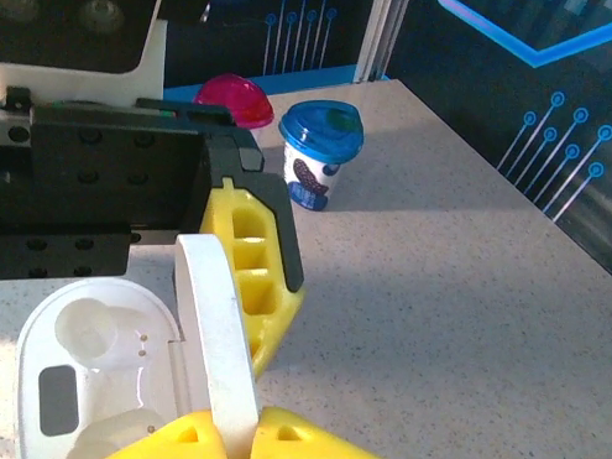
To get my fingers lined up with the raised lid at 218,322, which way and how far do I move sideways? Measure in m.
left by 0.004 m

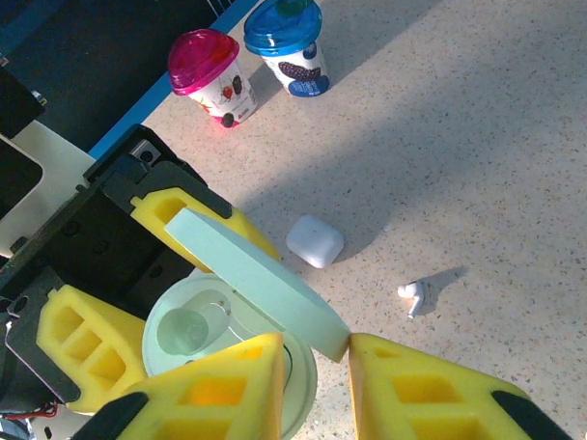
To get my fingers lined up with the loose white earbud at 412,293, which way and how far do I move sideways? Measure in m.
right by 0.089 m

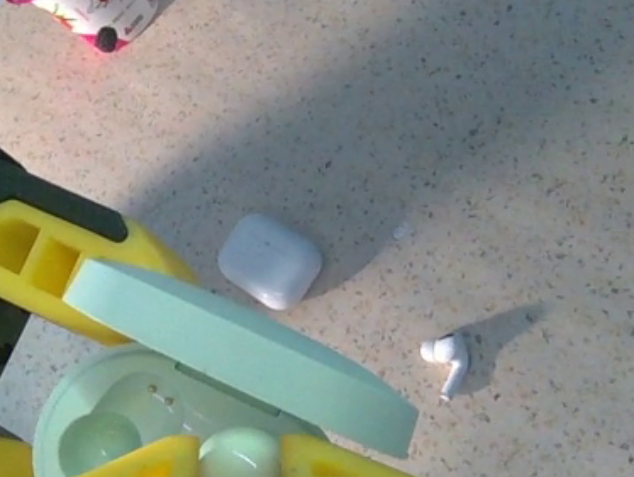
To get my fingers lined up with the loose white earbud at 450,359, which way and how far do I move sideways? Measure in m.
right by 0.106 m

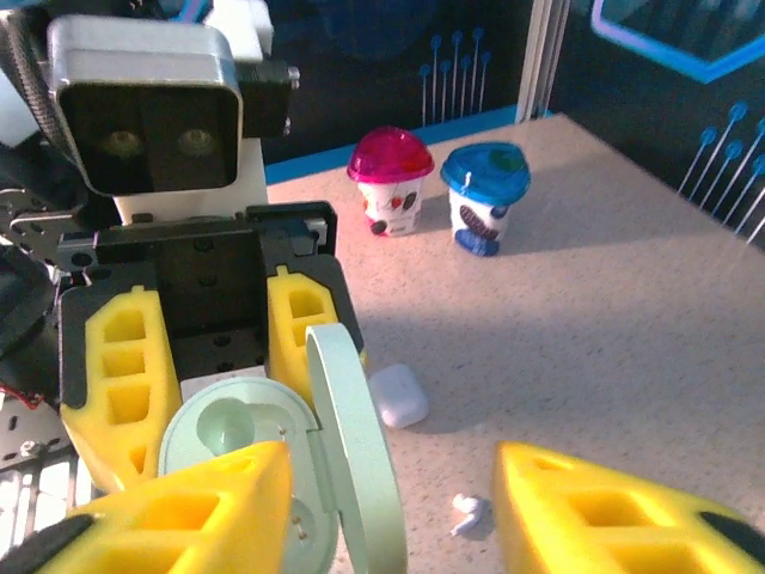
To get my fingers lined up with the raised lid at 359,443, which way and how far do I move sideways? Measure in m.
left by 0.006 m

